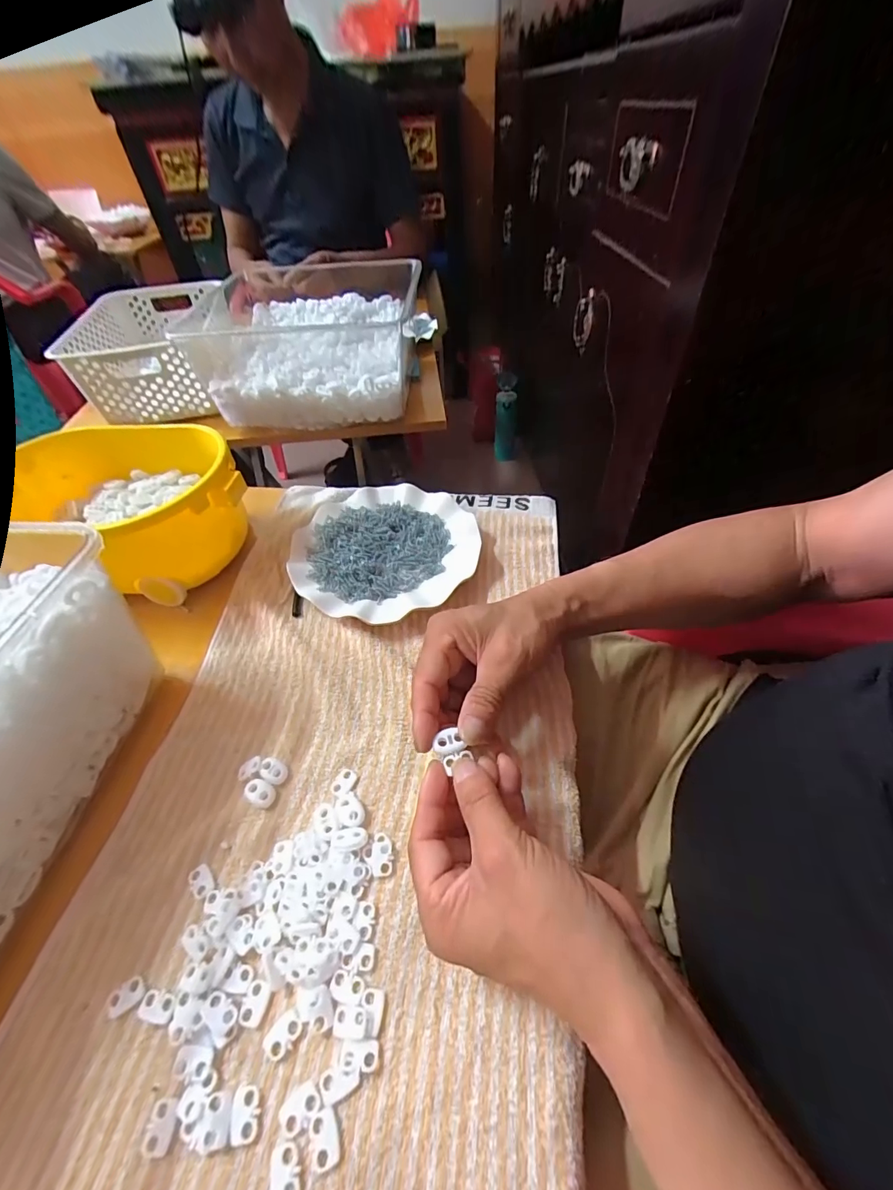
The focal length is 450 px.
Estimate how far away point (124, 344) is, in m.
0.675
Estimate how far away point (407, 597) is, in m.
0.438
